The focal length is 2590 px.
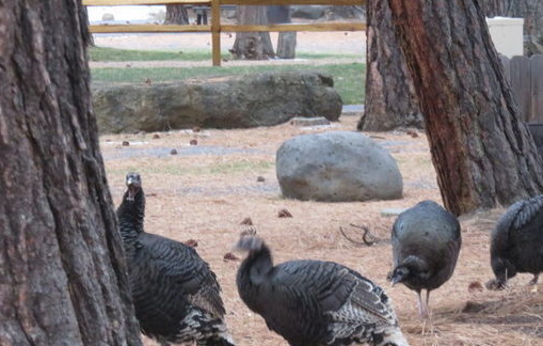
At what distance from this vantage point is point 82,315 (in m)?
6.64

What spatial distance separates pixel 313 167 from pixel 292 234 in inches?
156

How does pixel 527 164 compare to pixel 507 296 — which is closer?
pixel 507 296

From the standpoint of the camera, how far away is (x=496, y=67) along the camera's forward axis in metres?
21.3

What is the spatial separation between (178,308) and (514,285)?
20.7 ft

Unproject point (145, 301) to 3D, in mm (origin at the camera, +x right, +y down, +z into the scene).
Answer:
(-594, 606, 12233)

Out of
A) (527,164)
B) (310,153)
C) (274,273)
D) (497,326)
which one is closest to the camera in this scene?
(274,273)

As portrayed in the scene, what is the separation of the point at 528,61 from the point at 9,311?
27.1 metres

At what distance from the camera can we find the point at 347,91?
4860 cm

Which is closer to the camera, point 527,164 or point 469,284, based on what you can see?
point 469,284

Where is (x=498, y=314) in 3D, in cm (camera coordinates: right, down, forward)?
(133, 83, 1516)

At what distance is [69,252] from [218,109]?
32.8 meters

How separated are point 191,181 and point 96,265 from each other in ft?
71.3

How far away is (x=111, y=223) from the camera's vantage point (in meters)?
6.90

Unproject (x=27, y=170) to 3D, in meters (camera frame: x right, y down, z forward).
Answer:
(-0.59, -0.01, 6.29)

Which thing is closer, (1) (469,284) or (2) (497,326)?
(2) (497,326)

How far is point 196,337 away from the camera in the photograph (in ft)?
40.7

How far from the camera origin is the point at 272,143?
3583cm

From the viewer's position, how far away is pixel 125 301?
7083mm

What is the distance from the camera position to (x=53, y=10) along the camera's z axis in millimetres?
6375

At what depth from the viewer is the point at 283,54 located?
6699cm

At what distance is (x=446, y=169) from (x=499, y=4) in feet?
70.7

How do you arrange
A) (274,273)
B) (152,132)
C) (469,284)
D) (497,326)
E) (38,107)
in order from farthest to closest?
1. (152,132)
2. (469,284)
3. (497,326)
4. (274,273)
5. (38,107)
